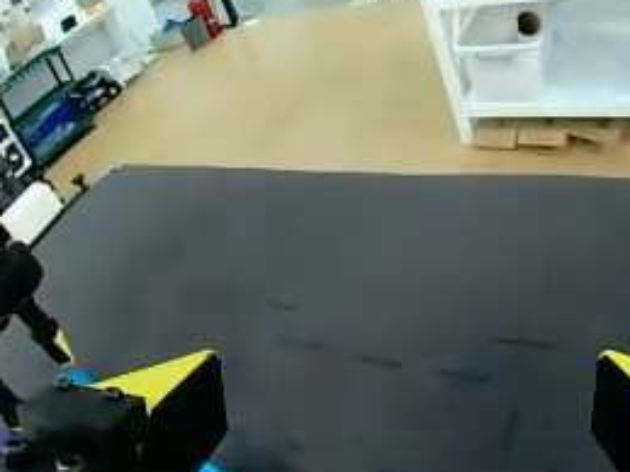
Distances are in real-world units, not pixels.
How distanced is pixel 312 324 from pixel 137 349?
200mm

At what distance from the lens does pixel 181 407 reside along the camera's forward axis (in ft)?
0.33

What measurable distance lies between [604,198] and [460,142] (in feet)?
4.78

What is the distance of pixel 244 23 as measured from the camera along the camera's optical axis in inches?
167.87

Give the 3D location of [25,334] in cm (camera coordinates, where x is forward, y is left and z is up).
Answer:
(61.0, 39.8, -13.9)

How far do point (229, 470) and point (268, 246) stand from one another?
24.5 centimetres

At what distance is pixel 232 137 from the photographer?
2598 mm

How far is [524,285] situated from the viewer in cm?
36.6

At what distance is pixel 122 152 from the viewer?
10.468ft

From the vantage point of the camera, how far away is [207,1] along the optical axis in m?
4.22

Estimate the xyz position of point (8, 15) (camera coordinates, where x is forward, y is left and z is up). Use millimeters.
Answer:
(3740, 2888, 1811)

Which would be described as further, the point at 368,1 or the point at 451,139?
the point at 368,1

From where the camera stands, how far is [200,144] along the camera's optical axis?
8.873 ft

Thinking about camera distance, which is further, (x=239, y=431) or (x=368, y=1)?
(x=368, y=1)

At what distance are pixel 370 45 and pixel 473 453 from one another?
2.81 m

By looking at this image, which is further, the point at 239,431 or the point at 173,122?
the point at 173,122

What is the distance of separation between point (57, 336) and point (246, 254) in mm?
225

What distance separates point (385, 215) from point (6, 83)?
4.61 meters

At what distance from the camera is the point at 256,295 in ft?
1.60

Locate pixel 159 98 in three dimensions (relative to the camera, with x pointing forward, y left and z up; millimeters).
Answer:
(3650, 1198, 983)

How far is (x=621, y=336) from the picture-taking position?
29.6 centimetres

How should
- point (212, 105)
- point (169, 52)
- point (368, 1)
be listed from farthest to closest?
point (169, 52) > point (368, 1) > point (212, 105)

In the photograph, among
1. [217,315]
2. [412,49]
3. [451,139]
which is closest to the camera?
[217,315]
